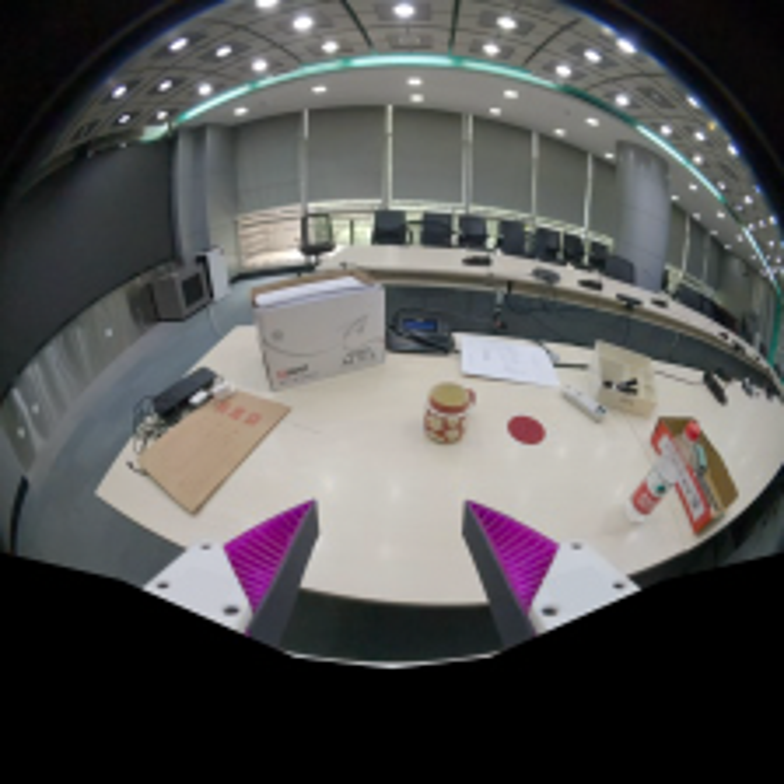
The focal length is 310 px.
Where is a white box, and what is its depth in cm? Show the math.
Location: (306, 337)
Edge pixels: (259, 341), (382, 310)
Size in the image = √((382 - 259)² + (341 - 310)²) = 127 px
Actual size ≈ 30.3 cm
Depth = focal length · actual size / size in the image = 310 · 30.3 / 127 = 74.0 cm
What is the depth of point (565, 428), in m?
0.632
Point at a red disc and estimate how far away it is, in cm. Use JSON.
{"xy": [519, 428], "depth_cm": 63.5}
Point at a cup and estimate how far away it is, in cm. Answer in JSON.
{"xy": [446, 407], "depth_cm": 55.4}
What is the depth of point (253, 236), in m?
4.352
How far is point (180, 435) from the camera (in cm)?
57.3
